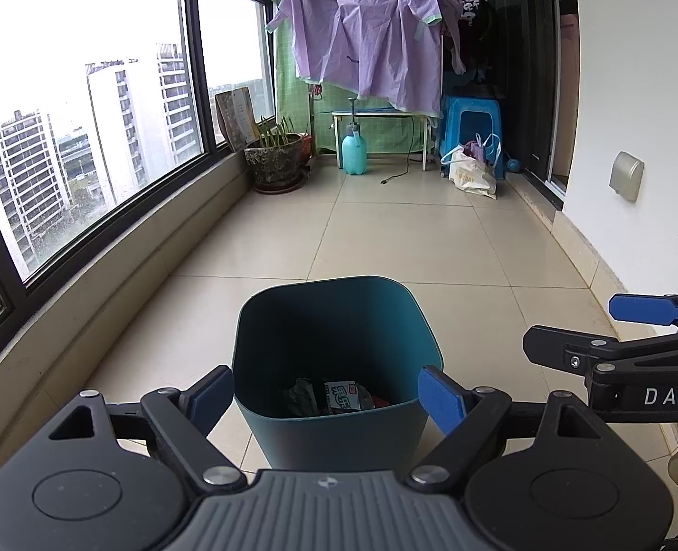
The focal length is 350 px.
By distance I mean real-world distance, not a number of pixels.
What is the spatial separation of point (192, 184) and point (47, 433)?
4.306ft

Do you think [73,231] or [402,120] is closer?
[73,231]

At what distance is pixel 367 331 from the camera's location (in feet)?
1.701

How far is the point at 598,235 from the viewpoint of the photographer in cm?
86.6

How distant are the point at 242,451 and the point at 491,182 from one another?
1.454 meters

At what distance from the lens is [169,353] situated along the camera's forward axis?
0.769 meters

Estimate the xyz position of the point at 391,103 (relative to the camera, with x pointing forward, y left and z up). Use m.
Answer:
(1.553, -0.259, 0.829)

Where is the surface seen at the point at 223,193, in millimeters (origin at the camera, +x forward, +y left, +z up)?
(1453, 500, 362)

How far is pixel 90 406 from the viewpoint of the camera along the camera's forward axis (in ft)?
0.236

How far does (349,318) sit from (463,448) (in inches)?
17.44

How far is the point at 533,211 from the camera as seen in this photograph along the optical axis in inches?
52.88

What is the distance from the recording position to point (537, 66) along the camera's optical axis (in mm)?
1346

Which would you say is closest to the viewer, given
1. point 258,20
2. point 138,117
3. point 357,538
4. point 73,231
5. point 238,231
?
point 357,538

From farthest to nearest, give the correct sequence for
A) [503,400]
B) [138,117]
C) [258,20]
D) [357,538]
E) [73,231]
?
[258,20]
[138,117]
[73,231]
[503,400]
[357,538]

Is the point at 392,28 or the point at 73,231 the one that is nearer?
the point at 73,231

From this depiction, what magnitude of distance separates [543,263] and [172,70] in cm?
151.7

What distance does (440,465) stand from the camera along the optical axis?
0.062 meters

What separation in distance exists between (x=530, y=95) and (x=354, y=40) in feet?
3.040

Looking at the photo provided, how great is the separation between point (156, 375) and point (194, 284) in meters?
0.375

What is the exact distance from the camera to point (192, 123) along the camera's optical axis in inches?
50.89

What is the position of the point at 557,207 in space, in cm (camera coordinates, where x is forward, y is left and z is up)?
(126.0, -91.4, 29.1)

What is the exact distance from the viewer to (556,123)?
1351 millimetres
